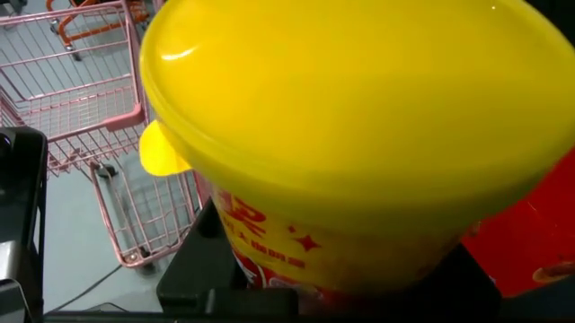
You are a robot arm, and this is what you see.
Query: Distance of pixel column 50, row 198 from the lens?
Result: 1333 millimetres
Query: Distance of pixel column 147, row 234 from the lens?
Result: 1180 millimetres
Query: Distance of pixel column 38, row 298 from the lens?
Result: 377 millimetres
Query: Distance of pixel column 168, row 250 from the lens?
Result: 1095 millimetres
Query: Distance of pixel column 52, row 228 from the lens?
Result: 1250 millimetres
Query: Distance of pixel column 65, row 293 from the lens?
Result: 1099 millimetres
